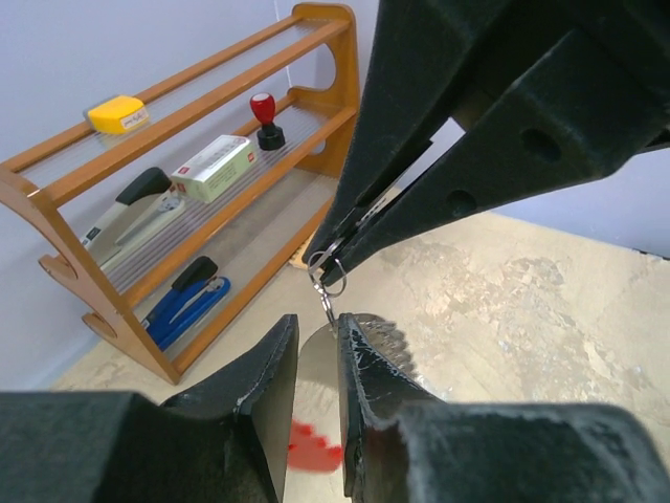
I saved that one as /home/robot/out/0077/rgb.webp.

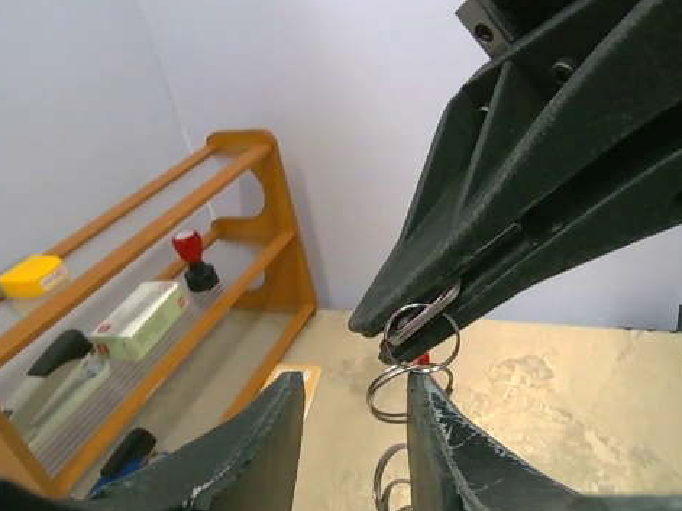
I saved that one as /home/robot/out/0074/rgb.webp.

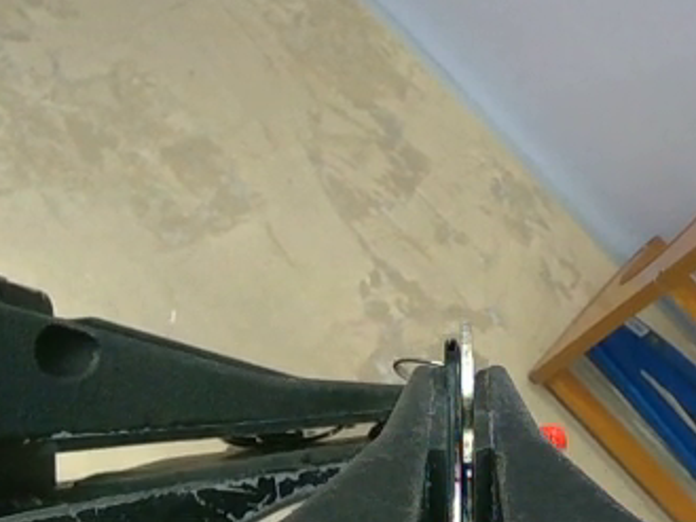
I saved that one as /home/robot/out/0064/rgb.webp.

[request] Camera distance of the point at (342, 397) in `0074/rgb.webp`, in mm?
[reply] 748 mm
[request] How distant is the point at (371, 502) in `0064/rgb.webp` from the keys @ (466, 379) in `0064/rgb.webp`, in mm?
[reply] 49 mm
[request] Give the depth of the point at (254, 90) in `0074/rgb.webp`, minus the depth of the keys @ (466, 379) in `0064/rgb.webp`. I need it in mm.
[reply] 702 mm
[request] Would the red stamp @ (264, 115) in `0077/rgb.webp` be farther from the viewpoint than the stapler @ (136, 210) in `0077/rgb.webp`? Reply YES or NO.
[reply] YES
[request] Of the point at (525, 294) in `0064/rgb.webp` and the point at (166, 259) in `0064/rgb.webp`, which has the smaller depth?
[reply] the point at (166, 259) in `0064/rgb.webp`
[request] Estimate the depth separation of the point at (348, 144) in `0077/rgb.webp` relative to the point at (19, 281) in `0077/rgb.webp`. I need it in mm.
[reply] 229 mm
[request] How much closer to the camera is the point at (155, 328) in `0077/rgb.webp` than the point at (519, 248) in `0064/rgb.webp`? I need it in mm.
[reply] 113 mm
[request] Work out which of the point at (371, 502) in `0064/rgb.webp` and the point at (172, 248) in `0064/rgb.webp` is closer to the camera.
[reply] the point at (371, 502) in `0064/rgb.webp`
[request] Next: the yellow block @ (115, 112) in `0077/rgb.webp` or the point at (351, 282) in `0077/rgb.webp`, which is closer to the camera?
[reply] the yellow block @ (115, 112) in `0077/rgb.webp`
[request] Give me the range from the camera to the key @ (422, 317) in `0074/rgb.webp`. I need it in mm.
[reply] 134 mm
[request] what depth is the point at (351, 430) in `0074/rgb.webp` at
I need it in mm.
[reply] 692 mm
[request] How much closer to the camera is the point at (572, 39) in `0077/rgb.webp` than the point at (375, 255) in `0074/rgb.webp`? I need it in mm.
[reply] 837 mm
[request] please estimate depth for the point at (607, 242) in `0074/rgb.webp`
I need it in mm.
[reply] 116 mm
